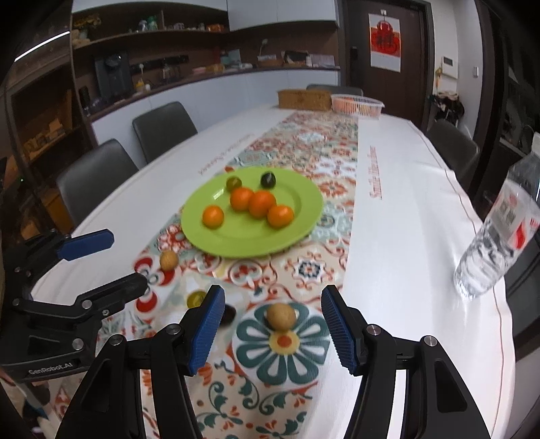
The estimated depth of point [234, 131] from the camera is 26.1 in.
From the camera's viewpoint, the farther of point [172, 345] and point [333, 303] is point [333, 303].
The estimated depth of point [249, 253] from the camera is 9.4 in.
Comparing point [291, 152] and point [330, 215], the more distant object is point [291, 152].
